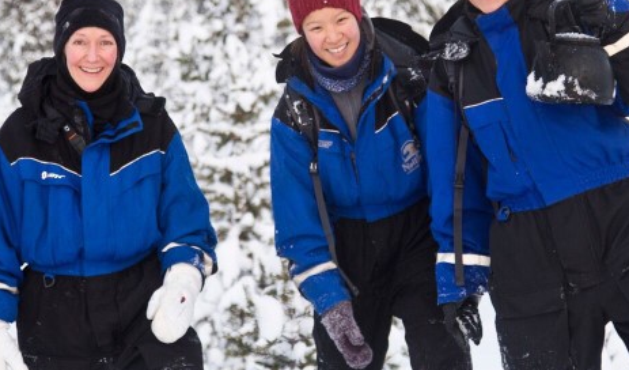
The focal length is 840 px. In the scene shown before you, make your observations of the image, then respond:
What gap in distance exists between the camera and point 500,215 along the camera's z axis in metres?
3.82

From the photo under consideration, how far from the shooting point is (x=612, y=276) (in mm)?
3634

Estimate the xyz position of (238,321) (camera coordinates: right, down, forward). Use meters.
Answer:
(-0.77, 1.40, 8.74)

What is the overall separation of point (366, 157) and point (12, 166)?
1774 millimetres

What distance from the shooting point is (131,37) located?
18626 millimetres

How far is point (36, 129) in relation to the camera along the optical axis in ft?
14.0

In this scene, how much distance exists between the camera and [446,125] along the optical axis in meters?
3.93

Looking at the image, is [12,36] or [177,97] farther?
[12,36]

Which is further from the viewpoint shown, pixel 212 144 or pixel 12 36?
pixel 12 36

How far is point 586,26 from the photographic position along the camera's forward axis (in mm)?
3521

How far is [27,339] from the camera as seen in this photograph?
450 cm

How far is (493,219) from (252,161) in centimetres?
492

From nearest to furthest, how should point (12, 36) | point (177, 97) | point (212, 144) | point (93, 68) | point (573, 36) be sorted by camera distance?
1. point (573, 36)
2. point (93, 68)
3. point (212, 144)
4. point (177, 97)
5. point (12, 36)

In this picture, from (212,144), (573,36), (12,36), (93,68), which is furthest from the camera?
(12,36)

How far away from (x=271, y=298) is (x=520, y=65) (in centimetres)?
467

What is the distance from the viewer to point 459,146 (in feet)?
12.8

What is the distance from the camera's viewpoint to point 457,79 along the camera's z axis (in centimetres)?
387

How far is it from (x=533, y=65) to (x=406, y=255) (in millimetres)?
1385

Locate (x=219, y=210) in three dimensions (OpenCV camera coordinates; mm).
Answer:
(-1084, 285, 9732)

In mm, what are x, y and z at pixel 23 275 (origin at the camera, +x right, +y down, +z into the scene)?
(-1527, 473, 4512)

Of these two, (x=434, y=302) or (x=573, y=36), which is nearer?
(x=573, y=36)

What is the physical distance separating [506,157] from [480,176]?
1.03 feet

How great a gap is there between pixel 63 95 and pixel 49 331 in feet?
4.01
